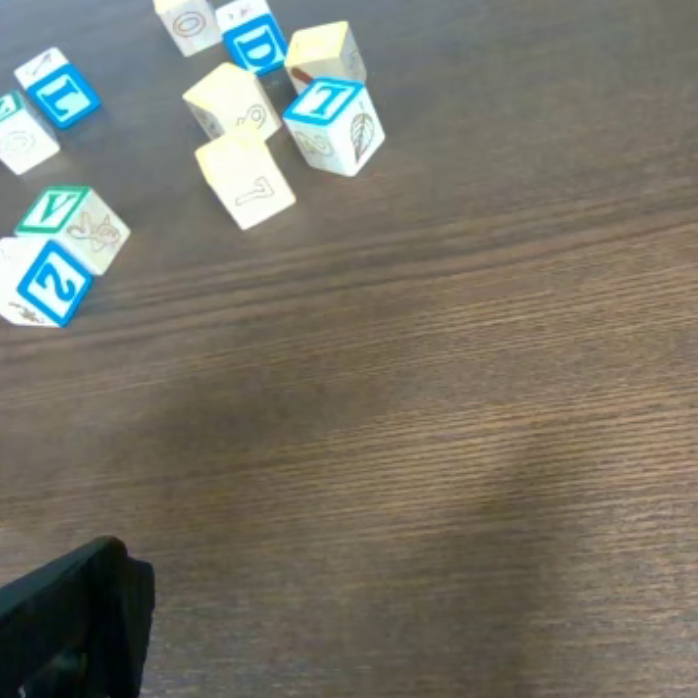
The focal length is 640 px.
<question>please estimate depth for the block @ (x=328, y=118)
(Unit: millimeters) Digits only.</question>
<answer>283</answer>
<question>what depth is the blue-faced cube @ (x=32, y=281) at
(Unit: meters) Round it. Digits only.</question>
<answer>0.28</answer>
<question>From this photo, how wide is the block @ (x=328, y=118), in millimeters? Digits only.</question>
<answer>40</answer>
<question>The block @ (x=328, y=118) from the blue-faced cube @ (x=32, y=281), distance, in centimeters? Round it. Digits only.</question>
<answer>15</answer>
